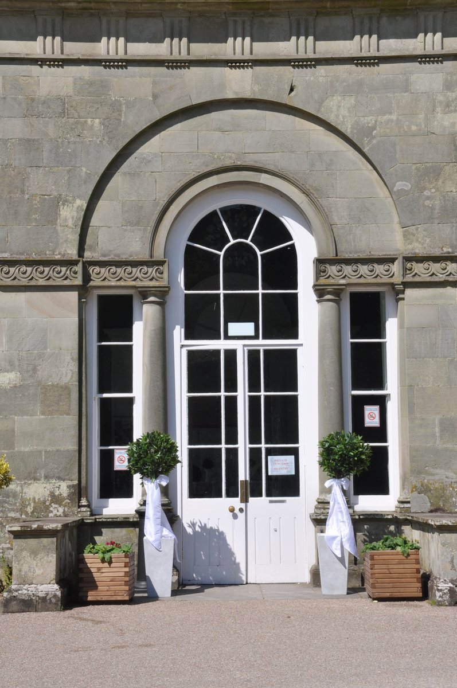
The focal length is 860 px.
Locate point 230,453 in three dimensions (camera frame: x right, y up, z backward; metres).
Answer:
(0.03, -1.39, -10.91)

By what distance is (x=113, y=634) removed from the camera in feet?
26.4

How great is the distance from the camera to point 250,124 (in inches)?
440

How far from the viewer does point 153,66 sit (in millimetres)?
11125

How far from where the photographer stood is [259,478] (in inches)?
428

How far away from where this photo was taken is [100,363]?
1105 cm

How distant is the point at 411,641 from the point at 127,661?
8.31 ft

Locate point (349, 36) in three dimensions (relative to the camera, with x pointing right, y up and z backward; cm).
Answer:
(157, 400, -1120)

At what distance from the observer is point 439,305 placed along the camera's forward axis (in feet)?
35.7

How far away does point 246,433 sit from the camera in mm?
10883

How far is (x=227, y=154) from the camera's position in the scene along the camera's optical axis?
438 inches

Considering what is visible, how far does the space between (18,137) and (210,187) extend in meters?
2.52

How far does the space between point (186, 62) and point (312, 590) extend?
6.83 metres

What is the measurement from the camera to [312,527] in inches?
425

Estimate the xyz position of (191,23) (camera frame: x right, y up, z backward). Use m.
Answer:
(-0.48, 4.16, -11.18)

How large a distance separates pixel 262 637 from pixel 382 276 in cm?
496

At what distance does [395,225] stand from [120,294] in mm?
3658

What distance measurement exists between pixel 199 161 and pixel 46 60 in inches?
92.4
